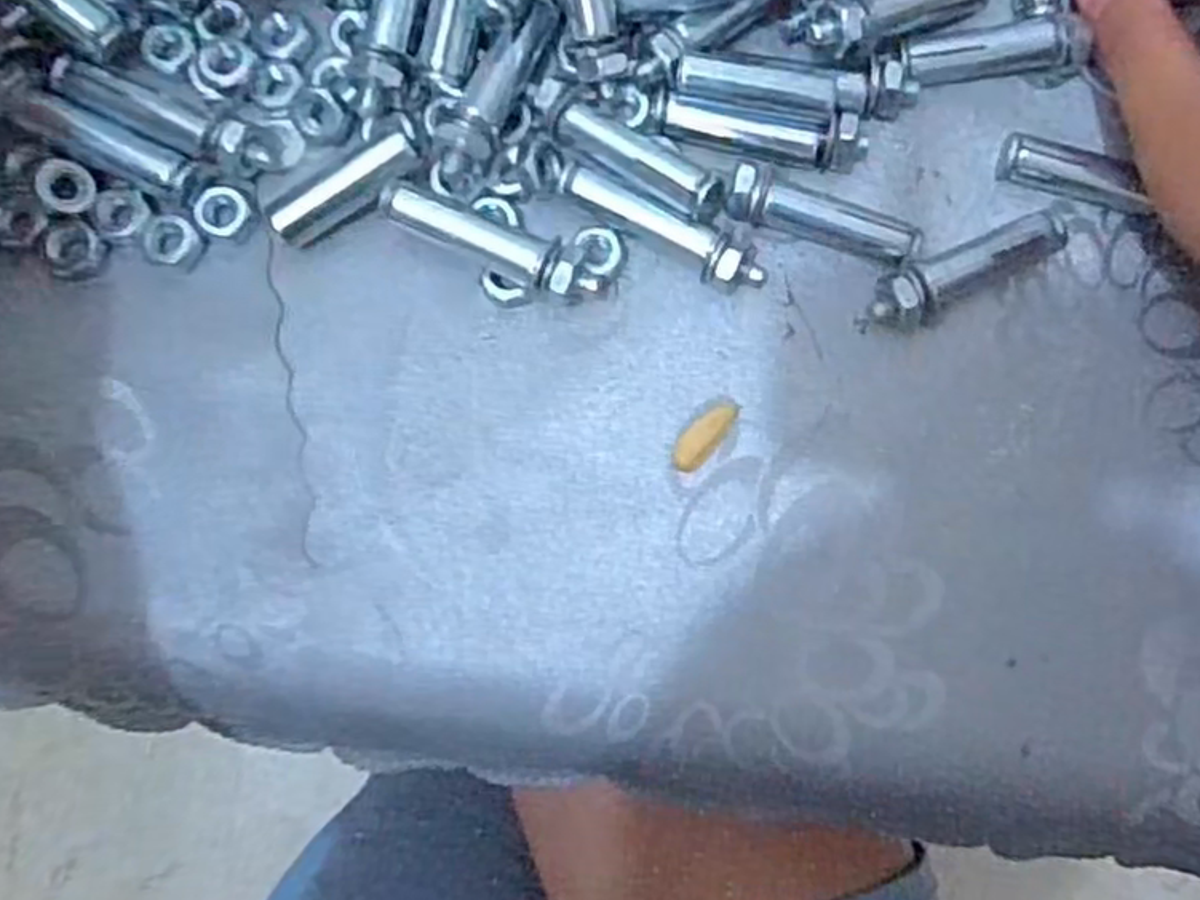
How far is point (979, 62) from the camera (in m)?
0.26
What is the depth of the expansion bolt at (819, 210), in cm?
25.7
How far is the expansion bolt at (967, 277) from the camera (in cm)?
25.8
